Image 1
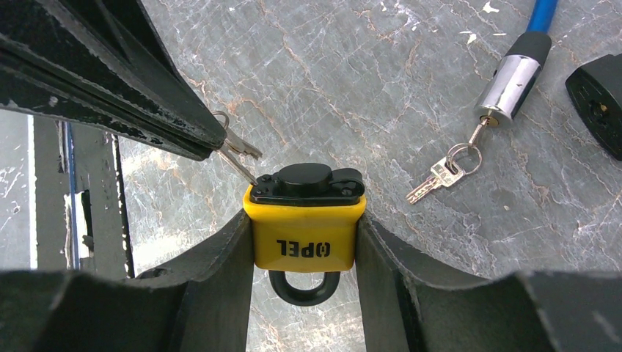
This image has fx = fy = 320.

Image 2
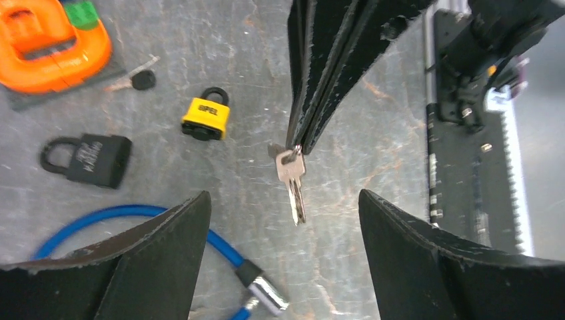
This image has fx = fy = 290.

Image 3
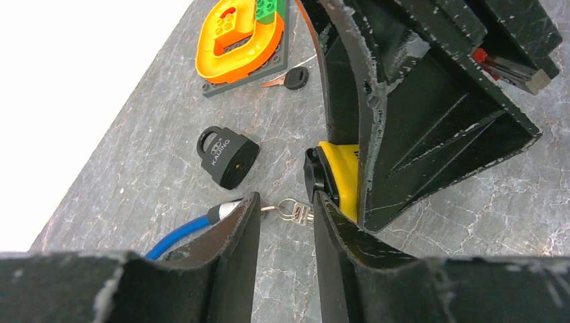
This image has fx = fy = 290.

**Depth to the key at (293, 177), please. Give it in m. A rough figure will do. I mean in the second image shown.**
0.16

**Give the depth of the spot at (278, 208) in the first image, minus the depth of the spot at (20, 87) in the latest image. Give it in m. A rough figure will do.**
-0.31

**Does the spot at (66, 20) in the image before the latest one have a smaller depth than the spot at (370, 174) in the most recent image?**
Nope.

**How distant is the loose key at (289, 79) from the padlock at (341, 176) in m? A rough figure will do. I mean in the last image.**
0.21

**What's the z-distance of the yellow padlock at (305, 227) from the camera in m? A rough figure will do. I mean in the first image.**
0.13

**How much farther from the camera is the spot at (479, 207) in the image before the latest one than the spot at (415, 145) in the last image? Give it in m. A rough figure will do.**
0.25

